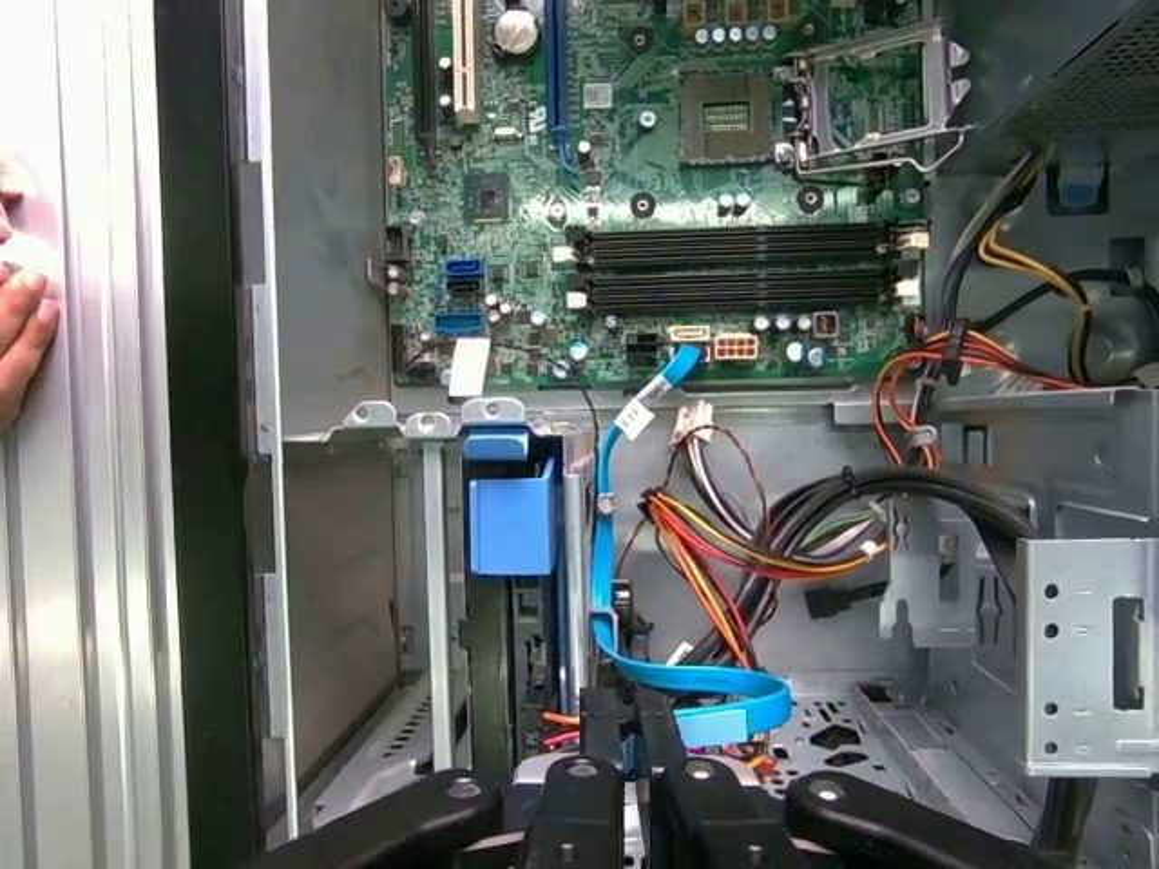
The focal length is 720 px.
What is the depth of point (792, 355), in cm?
31.6
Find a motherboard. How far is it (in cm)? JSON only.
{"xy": [605, 207], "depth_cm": 32.8}
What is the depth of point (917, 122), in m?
0.315
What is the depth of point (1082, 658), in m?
0.179
